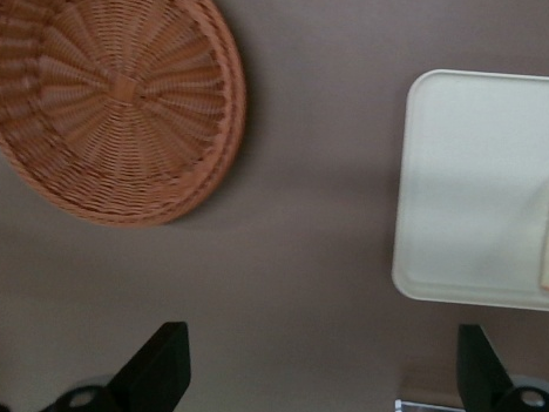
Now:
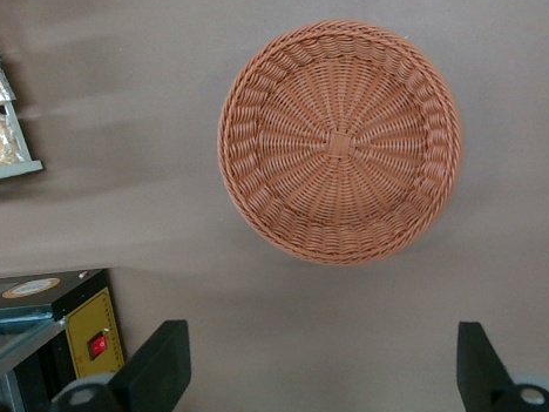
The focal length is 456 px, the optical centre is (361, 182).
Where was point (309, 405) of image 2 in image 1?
[70, 363]
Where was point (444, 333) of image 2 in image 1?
[221, 325]
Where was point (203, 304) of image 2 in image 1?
out of view
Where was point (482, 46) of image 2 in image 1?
[309, 12]
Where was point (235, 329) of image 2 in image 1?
[1, 265]
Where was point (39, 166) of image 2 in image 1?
out of view
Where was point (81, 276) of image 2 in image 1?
out of view
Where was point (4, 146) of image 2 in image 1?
out of view
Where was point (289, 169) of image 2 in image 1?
[70, 104]
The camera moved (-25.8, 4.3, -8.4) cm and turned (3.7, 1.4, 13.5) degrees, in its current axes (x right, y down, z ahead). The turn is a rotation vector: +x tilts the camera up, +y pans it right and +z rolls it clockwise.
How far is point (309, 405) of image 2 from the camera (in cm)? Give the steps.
Match in image 1: (70, 363)
Lens distortion: small
With the camera's turn undone = (70, 363) rotated by (-3.7, -1.4, -13.5) degrees = (101, 469)
Shift in x = 101 - 309 = -208 px
Pixels from centre = 101 - 361 = -260 px
Depth = (focal length · move right - pixels from centre · move ahead) / shift = (456 · (-25.8) - (-260) · (-8.4)) / (-208) = (-11764.8 - 2184) / (-208) = -13948.8 / (-208) = 67.1 cm
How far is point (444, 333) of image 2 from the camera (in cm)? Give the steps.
Match in image 1: (221, 325)
Lens distortion: small
With the camera's turn undone = (221, 325) rotated by (-3.7, -1.4, -13.5) degrees = (247, 390)
Shift in x = 247 - 444 = -197 px
Pixels from centre = 247 - 361 = -114 px
Depth = (focal length · move right - pixels from centre · move ahead) / shift = (456 · (-25.8) - (-114) · (-8.4)) / (-197) = (-11764.8 - 957.6) / (-197) = -12722.4 / (-197) = 64.6 cm
